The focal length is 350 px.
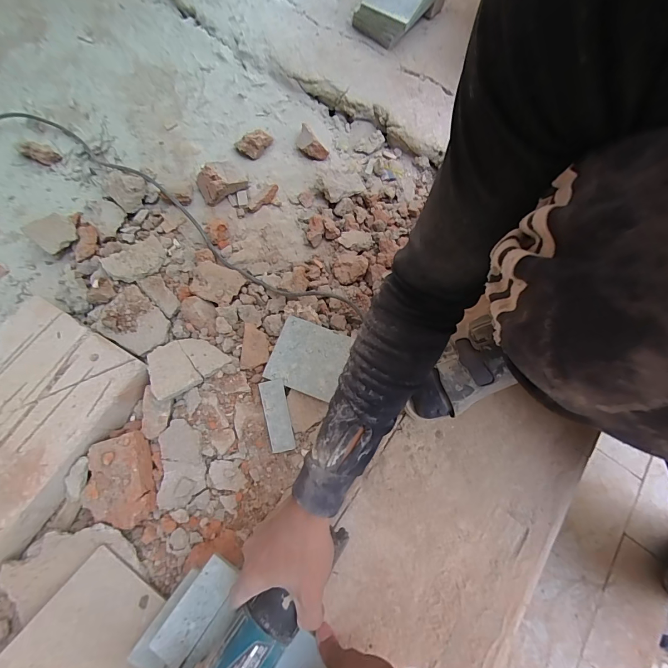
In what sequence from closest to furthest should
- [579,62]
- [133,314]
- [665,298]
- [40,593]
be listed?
1. [665,298]
2. [579,62]
3. [40,593]
4. [133,314]

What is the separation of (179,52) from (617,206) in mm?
924

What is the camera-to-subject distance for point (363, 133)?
2.335 ft

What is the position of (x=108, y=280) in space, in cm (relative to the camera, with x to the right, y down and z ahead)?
(-35.9, -8.6, 56.0)

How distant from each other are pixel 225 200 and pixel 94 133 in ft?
0.966

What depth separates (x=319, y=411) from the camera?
1.692 feet

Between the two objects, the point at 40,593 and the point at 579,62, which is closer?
the point at 579,62

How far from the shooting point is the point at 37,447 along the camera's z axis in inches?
16.91

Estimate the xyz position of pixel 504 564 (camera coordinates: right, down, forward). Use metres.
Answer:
(0.207, 0.280, 0.425)

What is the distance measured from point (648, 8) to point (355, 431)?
0.950ft

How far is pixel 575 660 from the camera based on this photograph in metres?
0.540

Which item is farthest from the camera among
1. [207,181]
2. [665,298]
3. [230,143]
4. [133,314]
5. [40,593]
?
[230,143]

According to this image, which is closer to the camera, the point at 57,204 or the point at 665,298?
the point at 665,298

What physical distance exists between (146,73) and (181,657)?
3.115 feet

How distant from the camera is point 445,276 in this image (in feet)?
0.900

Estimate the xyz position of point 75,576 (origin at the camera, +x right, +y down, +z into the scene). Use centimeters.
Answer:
(-29.7, 27.9, 40.4)

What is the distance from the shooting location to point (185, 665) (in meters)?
0.358

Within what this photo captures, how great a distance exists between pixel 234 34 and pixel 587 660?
127.5 centimetres

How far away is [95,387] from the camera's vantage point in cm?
45.9

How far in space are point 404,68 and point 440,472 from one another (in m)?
0.751

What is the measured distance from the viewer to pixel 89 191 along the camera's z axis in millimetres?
647

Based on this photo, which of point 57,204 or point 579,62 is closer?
point 579,62

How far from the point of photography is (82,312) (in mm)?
548
